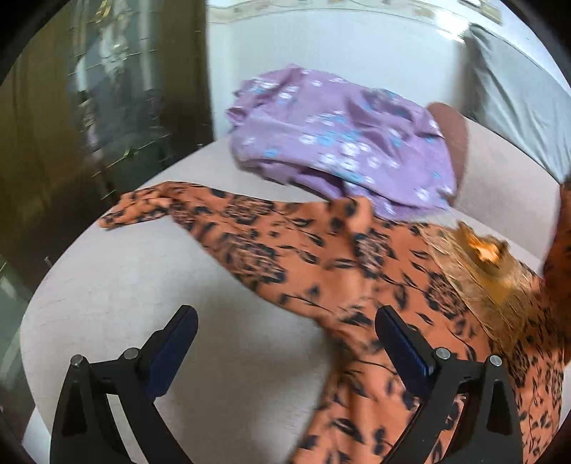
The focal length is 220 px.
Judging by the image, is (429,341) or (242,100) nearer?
(429,341)

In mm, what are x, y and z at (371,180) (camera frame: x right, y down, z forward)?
(135, -100, 316)

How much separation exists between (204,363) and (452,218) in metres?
0.473

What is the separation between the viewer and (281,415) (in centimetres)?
13.5

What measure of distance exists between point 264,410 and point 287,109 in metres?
0.556

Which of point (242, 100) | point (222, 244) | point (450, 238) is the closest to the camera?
point (222, 244)

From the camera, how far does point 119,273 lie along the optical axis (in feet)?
0.737

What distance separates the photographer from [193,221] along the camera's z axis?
26.7cm

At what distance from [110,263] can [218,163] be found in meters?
0.307

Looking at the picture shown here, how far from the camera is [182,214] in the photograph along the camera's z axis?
281 millimetres

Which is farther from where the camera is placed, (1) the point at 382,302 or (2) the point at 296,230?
(2) the point at 296,230

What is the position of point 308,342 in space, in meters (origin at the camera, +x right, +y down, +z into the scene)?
(0.021, 0.089, 0.184)

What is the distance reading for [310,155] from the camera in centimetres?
31.5

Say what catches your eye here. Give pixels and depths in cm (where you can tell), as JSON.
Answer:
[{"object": "orange garment", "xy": [375, 271], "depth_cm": 21.4}, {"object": "wooden door", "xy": [89, 125]}, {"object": "sofa", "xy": [125, 285], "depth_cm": 21.3}, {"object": "purple garment", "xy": [342, 142], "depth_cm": 31.4}]

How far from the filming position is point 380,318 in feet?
0.320

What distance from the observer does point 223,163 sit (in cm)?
44.1

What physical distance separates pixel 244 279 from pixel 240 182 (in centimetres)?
21.9

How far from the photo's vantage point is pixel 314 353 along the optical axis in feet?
0.579
